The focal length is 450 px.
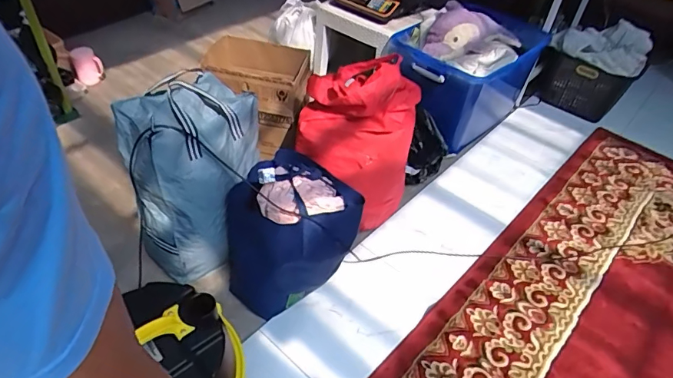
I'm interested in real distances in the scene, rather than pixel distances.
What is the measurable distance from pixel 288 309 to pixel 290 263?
183 mm

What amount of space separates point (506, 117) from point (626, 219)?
705 millimetres

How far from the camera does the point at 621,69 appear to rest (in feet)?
6.57

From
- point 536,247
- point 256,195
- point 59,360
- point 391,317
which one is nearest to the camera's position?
point 59,360

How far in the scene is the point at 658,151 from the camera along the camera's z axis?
2098 mm

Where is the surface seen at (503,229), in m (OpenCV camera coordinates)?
(0.614, 0.148, 1.660)

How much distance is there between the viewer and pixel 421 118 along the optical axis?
5.849ft

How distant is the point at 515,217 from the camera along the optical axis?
5.591 feet

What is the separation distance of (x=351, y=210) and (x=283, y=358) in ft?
1.51

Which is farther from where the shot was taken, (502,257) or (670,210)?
(670,210)

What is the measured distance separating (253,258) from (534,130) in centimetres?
150.1

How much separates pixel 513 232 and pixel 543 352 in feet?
1.48

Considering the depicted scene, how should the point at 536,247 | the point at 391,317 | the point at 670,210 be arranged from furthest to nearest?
the point at 670,210
the point at 536,247
the point at 391,317

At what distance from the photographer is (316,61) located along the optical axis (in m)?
2.18

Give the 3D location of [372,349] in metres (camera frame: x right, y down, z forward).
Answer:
(0.106, 0.468, 1.314)

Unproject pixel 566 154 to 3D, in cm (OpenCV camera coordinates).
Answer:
(101.8, -15.1, 199.9)

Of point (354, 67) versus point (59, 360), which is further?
point (354, 67)

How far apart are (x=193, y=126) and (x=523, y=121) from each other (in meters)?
1.61

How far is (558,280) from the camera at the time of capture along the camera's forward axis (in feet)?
4.97

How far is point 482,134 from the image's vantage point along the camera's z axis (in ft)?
6.81

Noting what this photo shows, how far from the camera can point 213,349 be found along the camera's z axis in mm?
722

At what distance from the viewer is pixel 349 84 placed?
1388mm

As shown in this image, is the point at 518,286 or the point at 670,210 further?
the point at 670,210
